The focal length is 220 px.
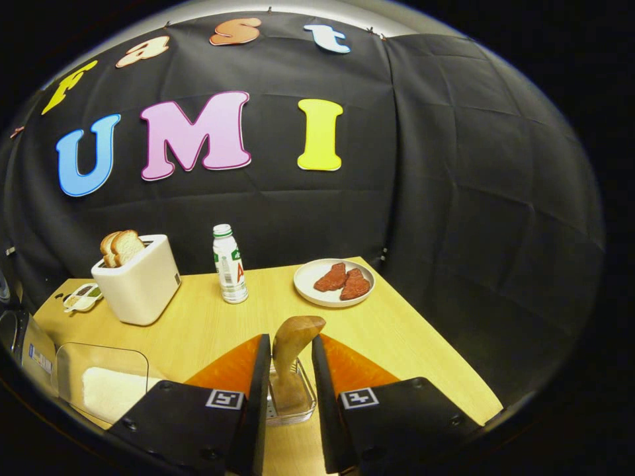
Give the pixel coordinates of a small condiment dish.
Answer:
(81,297)

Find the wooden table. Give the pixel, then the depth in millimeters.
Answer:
(395, 344), 331 millimeters

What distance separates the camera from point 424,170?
73.5cm

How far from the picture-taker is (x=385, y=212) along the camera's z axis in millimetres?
865

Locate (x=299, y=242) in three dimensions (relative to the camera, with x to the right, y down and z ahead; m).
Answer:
(-0.062, 0.017, 0.754)

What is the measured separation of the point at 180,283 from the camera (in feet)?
1.622

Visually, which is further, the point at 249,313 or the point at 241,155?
the point at 241,155

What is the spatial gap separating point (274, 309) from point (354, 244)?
19.65 inches

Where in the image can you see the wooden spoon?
(296, 327)

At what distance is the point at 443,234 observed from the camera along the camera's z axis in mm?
732

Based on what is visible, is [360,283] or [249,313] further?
[360,283]

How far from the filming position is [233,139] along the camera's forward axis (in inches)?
21.87

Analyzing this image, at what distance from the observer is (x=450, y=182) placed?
675mm

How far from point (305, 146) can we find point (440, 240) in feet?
2.089

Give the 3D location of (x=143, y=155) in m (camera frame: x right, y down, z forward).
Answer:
(-0.527, -0.303, 0.446)

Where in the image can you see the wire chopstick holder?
[289,403]

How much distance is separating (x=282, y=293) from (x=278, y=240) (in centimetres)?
26.8

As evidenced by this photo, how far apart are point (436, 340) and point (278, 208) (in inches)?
24.08

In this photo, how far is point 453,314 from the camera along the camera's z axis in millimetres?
701

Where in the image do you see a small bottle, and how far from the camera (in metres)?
[229,264], 0.413 metres

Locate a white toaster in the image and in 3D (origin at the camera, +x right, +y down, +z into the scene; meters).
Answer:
(137, 287), at (-0.351, 0.112, 0.297)

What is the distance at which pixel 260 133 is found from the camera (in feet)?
1.902

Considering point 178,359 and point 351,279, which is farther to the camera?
point 351,279
